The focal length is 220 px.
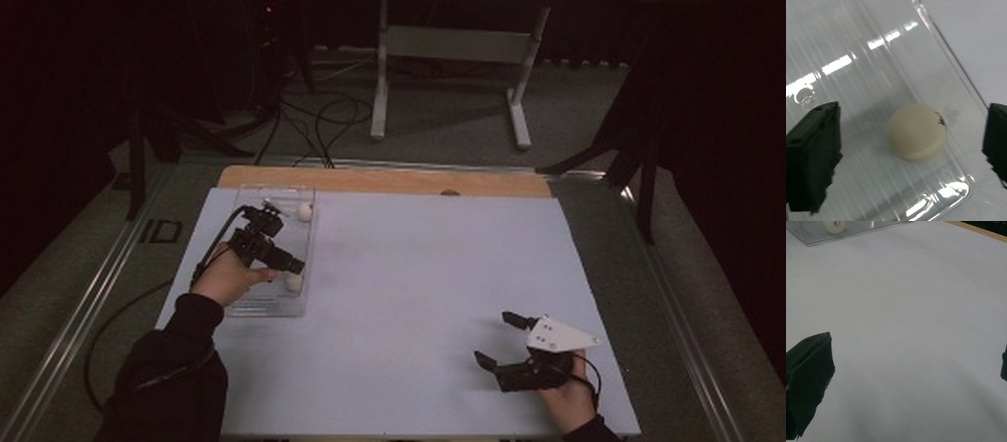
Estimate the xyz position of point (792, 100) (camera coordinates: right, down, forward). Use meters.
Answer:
(-0.079, -0.007, 0.168)

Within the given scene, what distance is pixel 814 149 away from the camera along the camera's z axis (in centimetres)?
7.4

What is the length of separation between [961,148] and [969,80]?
0.056m

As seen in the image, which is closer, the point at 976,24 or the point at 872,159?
the point at 872,159

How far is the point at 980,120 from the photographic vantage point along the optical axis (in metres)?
0.183

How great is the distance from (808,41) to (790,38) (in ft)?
0.045

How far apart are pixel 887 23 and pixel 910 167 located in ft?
0.385

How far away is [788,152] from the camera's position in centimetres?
6.8

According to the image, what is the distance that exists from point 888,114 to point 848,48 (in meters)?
0.061

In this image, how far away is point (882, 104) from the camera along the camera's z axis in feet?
0.574

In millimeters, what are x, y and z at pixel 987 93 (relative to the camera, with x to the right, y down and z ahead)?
(75, -14, 186)

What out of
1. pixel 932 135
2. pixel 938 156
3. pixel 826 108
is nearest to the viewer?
pixel 826 108

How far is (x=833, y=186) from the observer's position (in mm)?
165

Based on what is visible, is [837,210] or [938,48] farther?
[938,48]

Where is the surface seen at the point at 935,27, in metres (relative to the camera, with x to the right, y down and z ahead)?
(0.032, -0.069, 0.187)

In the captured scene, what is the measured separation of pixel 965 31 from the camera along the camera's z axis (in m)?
0.189

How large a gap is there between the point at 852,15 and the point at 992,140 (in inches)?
5.68

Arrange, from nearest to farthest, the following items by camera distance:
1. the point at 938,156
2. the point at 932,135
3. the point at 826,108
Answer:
the point at 826,108
the point at 932,135
the point at 938,156

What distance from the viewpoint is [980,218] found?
0.572ft

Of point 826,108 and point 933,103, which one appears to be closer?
point 826,108

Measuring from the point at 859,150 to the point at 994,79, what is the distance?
0.410 ft

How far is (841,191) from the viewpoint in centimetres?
16.5

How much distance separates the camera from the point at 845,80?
0.571 ft
